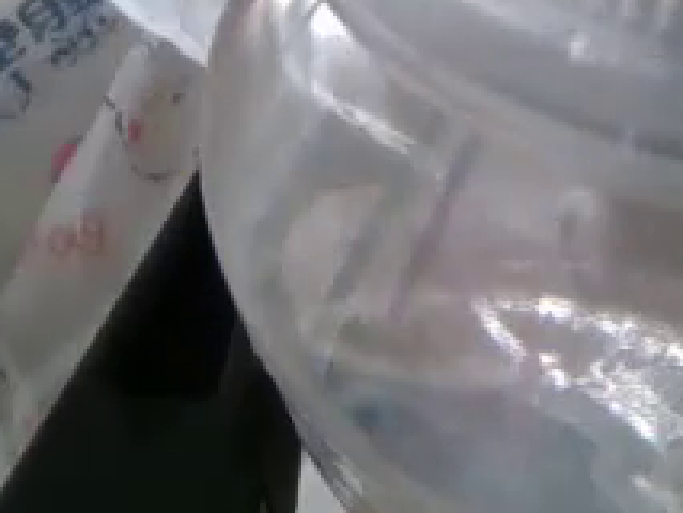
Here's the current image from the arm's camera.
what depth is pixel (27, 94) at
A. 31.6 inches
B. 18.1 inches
B.
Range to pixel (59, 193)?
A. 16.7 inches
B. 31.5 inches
A.
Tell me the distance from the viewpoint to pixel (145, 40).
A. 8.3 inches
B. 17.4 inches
B.
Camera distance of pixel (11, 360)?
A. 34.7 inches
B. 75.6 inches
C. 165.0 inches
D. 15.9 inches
D.
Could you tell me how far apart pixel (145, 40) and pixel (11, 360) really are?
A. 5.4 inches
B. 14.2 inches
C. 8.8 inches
A.
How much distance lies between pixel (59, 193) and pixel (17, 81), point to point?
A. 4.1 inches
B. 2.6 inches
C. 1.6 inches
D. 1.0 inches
B.
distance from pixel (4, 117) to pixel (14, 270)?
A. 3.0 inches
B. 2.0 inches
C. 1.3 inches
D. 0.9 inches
A.
